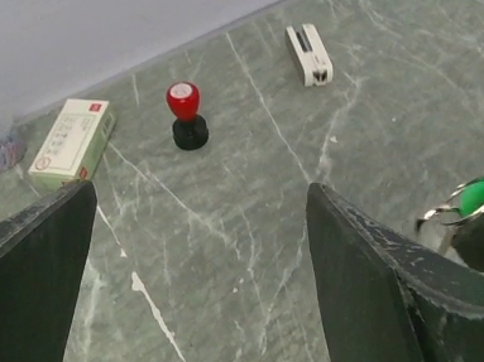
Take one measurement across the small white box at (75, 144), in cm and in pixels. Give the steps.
Physical size ≈ 6.6 cm
Edges: (49, 130), (100, 158)
Size in the image = √((100 − 49)² + (158 − 130)²) = 58 px
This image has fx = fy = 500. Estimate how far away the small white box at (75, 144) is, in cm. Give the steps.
Distance from the camera = focal length × physical size / size in the image = 500 × 6.6 / 58 = 56.9 cm
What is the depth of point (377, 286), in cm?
9.0
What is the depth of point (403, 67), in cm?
63.0
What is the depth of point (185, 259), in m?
0.47
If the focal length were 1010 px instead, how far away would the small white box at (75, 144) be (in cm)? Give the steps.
Distance from the camera = focal length × physical size / size in the image = 1010 × 6.6 / 58 = 114.9 cm
